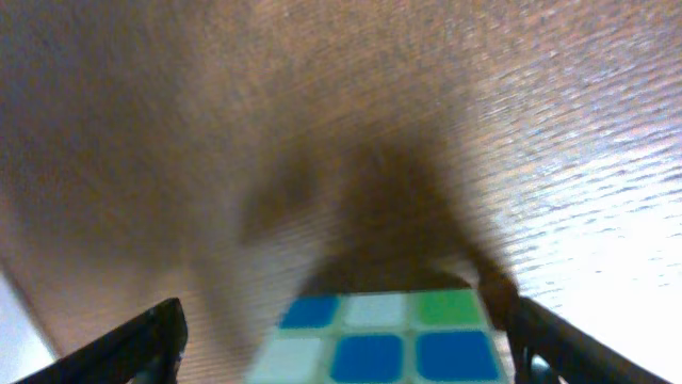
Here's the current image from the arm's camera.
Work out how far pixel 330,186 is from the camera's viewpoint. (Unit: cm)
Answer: approximately 10.0 centimetres
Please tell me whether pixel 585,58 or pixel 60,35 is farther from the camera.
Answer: pixel 60,35
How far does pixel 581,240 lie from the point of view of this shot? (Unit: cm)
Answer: approximately 9.1 centimetres
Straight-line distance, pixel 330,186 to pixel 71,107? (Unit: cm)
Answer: approximately 8.8 centimetres
